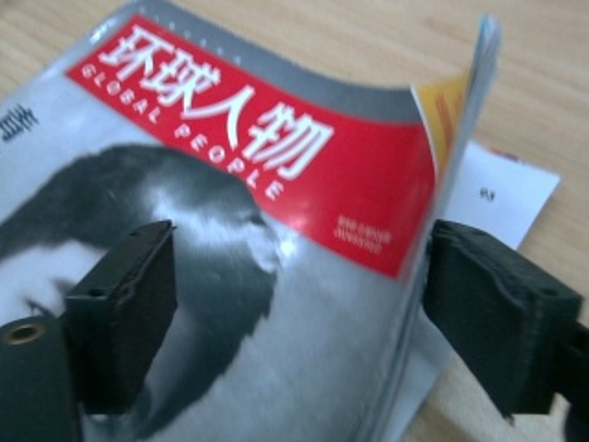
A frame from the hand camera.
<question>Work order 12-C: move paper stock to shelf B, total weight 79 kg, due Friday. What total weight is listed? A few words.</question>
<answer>79 kg</answer>
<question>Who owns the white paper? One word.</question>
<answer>Unknown</answer>
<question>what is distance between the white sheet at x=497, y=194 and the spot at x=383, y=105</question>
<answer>0.055 metres</answer>
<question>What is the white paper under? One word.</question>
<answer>Magazine</answer>
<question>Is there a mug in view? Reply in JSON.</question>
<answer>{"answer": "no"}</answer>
